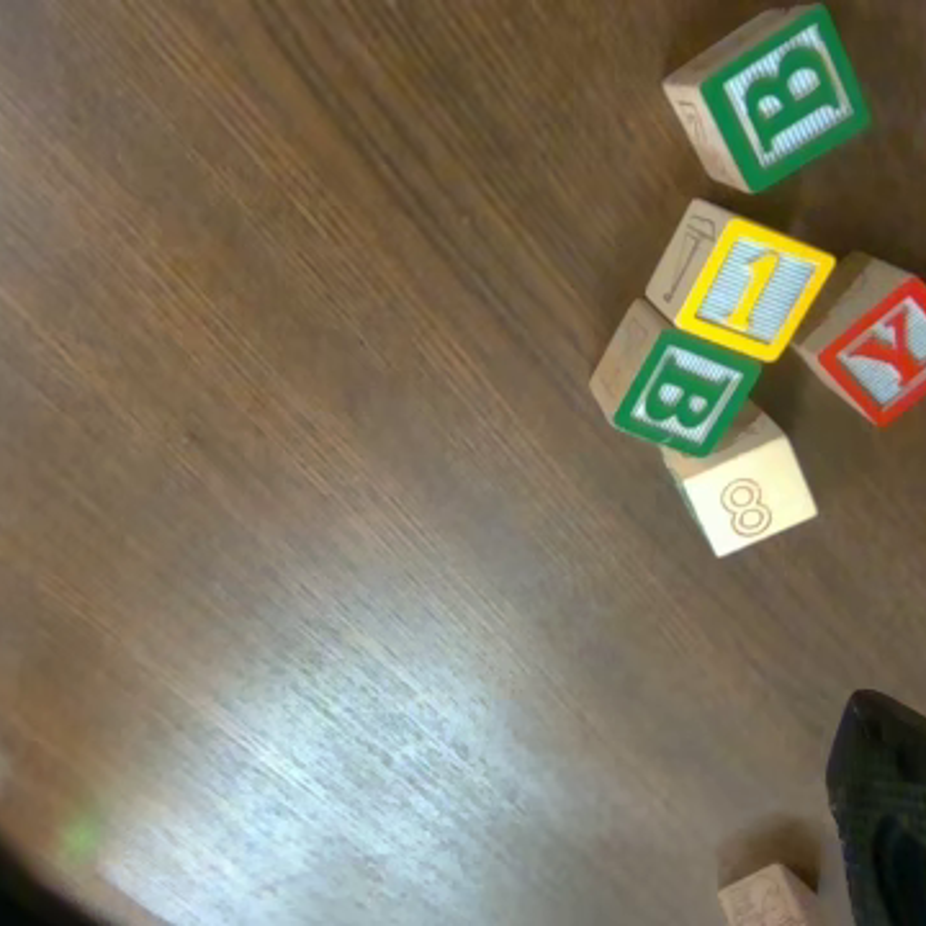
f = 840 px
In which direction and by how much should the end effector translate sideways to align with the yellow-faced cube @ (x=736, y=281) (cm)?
Just about 9.2 centimetres to the right.
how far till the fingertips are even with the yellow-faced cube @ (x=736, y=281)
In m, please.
0.137 metres forward.
